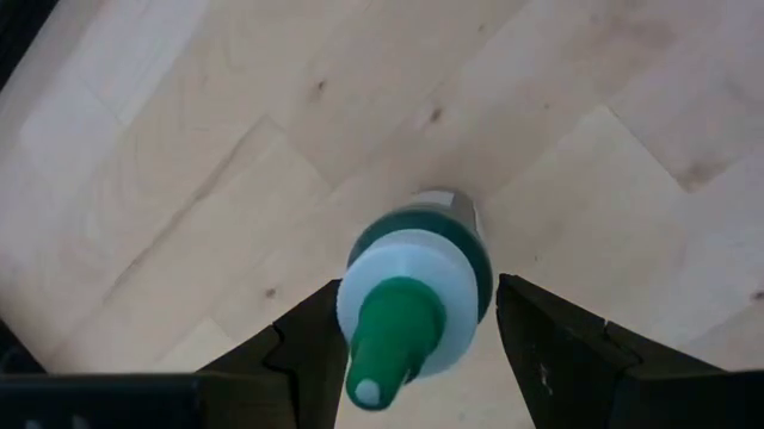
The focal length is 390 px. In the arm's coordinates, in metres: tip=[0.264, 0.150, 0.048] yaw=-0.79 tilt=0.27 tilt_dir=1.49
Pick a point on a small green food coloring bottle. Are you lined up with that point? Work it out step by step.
Small green food coloring bottle: at (417, 286)
Going straight down, the gripper lands at: (421, 285)
Offset right in the picture ≈ 0.002 m
Offset up in the picture ≈ 0.009 m
Picture right, in the arm's axes = (cos(yaw), sin(yaw)) = (cos(-0.79), sin(-0.79)) = (0.704, -0.710)
Picture up, in the arm's axes = (-sin(yaw), cos(yaw)) = (0.710, 0.704)
Move = offset right * picture right + offset up * picture up = 0.002 * (0.704, -0.710) + 0.009 * (0.710, 0.704) = (0.008, 0.005) m
Goal = tip + move = (0.264, 0.150) + (0.008, 0.005) = (0.272, 0.155) m
Distance to move = sqrt(0.008^2 + 0.005^2) = 0.009 m
Lined up (within 0.02 m)? 0.009 < 0.02, so yes
